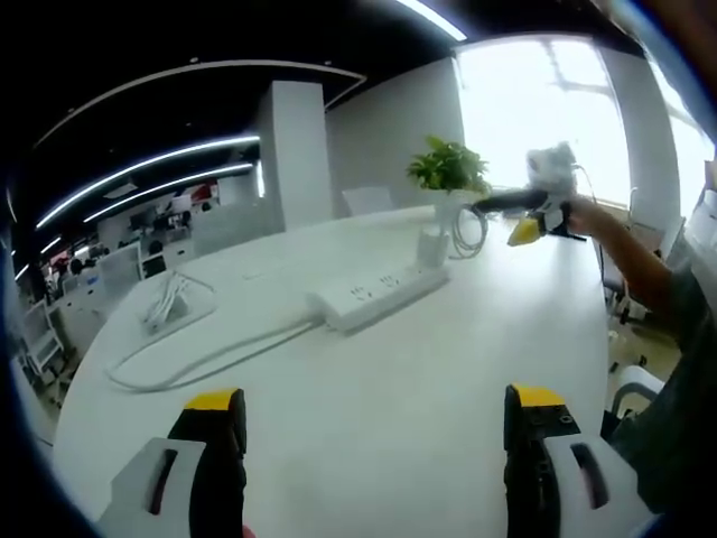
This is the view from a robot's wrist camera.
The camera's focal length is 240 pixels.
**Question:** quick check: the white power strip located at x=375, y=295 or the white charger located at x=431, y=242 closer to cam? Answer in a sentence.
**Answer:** Checking the white power strip located at x=375, y=295 against the white charger located at x=431, y=242, the one with less depth is the white power strip.

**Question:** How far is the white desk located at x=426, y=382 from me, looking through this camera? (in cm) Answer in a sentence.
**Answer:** From the lens, the white desk located at x=426, y=382 is about 15.8 cm away.

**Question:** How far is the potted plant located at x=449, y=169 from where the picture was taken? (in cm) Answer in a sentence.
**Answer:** The potted plant located at x=449, y=169 appears at a camera distance of 80.3 cm.

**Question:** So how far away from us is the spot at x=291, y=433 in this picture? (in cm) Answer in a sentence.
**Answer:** From where the picture was taken, the spot at x=291, y=433 is about 12.1 cm away.

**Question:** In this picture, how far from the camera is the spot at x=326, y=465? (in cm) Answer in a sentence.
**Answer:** The spot at x=326, y=465 has a depth from the camera of 10.2 cm.

